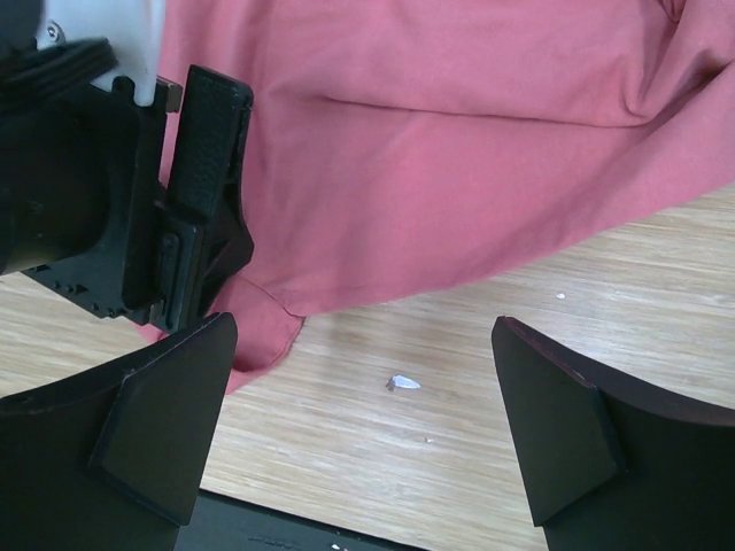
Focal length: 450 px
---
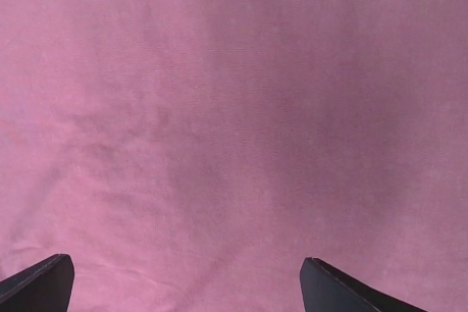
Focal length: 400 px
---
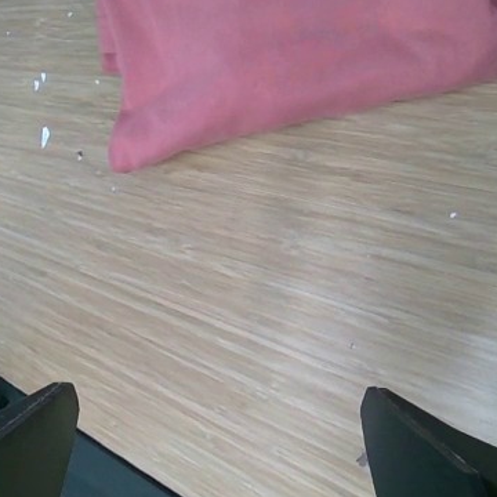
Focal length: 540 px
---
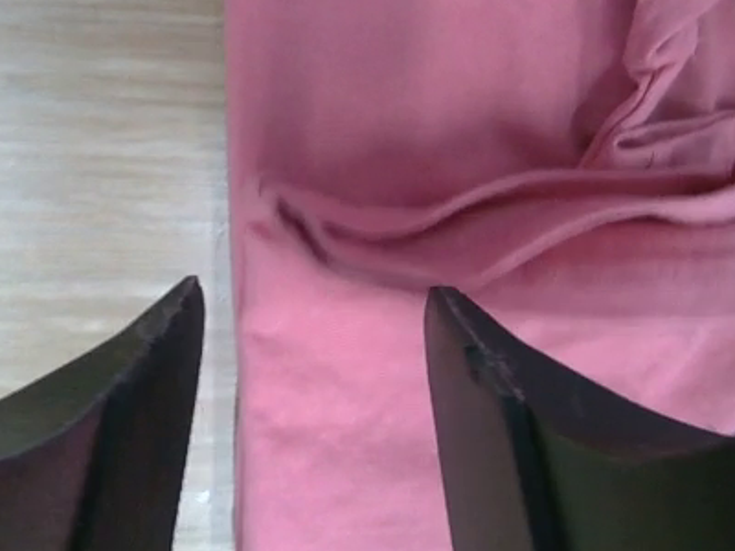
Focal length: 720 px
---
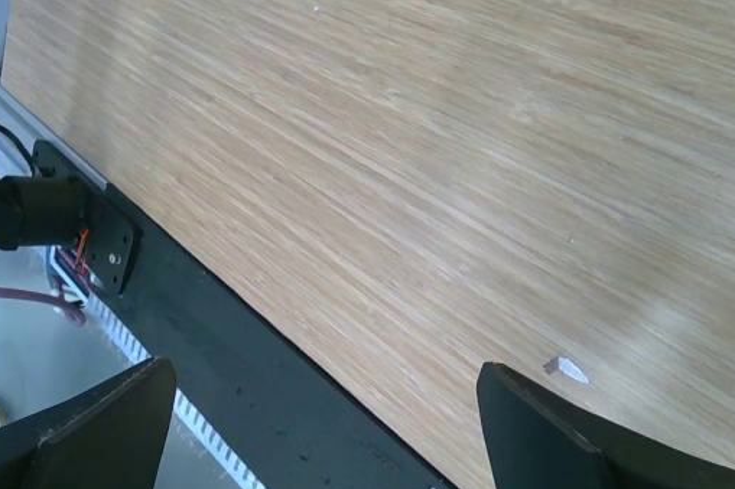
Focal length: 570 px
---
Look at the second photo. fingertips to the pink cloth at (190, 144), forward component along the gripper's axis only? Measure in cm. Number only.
7.5
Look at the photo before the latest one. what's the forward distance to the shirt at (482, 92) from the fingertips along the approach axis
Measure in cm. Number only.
7.2
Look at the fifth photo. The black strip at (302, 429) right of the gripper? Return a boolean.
False
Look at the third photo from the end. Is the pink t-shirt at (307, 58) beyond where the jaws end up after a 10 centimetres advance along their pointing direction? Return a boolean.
True
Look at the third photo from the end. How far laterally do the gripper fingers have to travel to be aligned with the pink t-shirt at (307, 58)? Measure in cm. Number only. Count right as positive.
4.3
